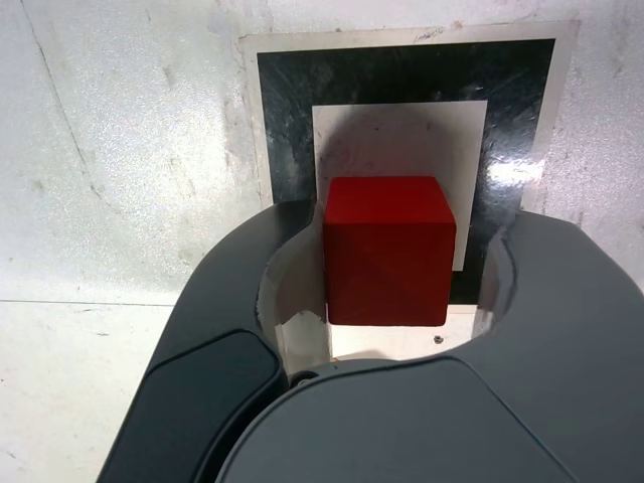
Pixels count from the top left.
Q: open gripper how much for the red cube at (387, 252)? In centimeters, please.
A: Approximately 4 cm.
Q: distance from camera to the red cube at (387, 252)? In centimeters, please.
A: Approximately 11 cm.
